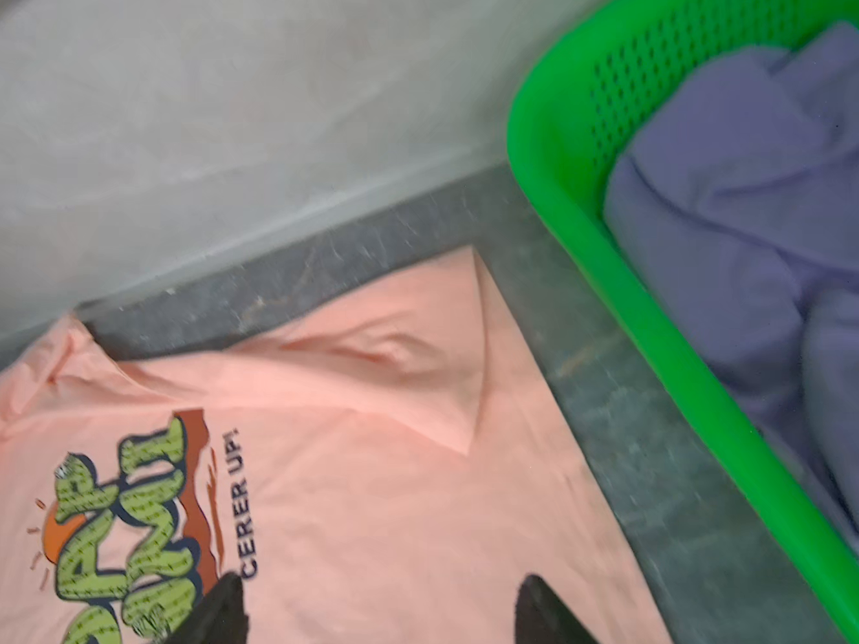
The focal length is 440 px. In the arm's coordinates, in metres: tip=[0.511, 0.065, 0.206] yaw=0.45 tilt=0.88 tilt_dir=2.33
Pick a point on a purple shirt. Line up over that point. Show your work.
Purple shirt: at (829, 259)
Going straight down, the gripper lands at: (488, 544)
Gap right in the image ≈ 0.189 m
Gap up in the image ≈ 0.132 m
Image right, in the arm's axes = (cos(yaw), sin(yaw)) = (cos(0.45), sin(0.45)) = (0.900, 0.435)
Image up, in the arm's axes = (-sin(yaw), cos(yaw)) = (-0.435, 0.900)
Move = gap right · image right + gap up · image up = 0.189 · (0.900, 0.435) + 0.132 · (-0.435, 0.900) = (0.113, 0.201) m
Goal = tip + move = (0.511, 0.065) + (0.113, 0.201) = (0.624, 0.266) m
Distance to move = √(0.113² + 0.201²) = 0.231 m
Lined up before moving (within 0.02 m)? 0.231 ≥ 0.02, so no
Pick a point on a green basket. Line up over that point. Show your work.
Green basket: at (561, 158)
Going straight down, the gripper lands at: (488, 544)
Gap right in the image ≈ 0.067 m
Gap up in the image ≈ 0.202 m
Image right, in the arm's axes = (cos(yaw), sin(yaw)) = (cos(0.45), sin(0.45)) = (0.900, 0.435)
Image up, in the arm's axes = (-sin(yaw), cos(yaw)) = (-0.435, 0.900)
Move = gap right · image right + gap up · image up = 0.067 · (0.900, 0.435) + 0.202 · (-0.435, 0.900) = (-0.028, 0.211) m
Goal = tip + move = (0.511, 0.065) + (-0.028, 0.211) = (0.483, 0.276) m
Distance to move = √((-0.028)² + 0.211²) = 0.213 m
Lined up before moving (within 0.02 m)? 0.213 ≥ 0.02, so no
